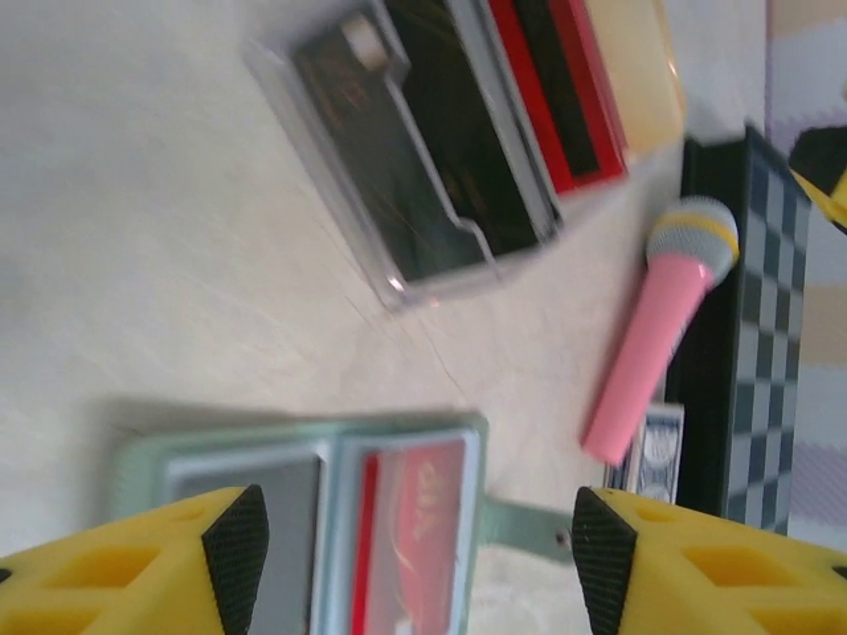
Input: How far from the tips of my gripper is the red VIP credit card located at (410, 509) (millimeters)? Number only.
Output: 116
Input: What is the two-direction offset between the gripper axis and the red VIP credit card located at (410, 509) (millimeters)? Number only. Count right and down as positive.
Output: -3, 83
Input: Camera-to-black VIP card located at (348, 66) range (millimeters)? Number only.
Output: 161
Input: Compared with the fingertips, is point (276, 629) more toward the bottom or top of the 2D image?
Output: bottom
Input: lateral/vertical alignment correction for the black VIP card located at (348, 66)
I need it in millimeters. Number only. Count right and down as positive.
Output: -21, -72
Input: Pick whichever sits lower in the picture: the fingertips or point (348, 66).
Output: the fingertips
